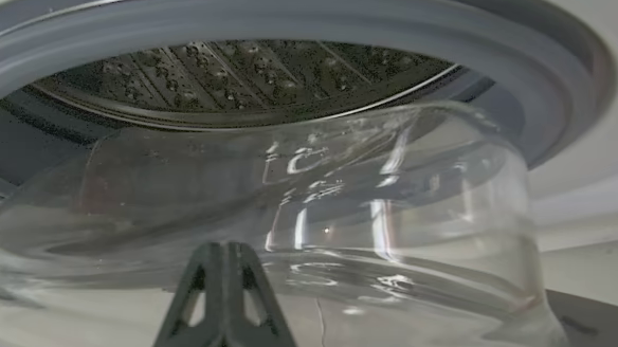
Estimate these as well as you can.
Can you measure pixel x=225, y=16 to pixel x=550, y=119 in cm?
16.3 cm
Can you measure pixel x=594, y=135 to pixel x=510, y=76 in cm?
9.3 cm
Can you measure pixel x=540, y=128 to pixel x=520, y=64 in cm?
6.6 cm
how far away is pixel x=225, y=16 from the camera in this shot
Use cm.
15.5 cm
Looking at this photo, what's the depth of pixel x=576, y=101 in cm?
23.9 cm
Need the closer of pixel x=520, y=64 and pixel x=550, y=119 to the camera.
pixel x=520, y=64
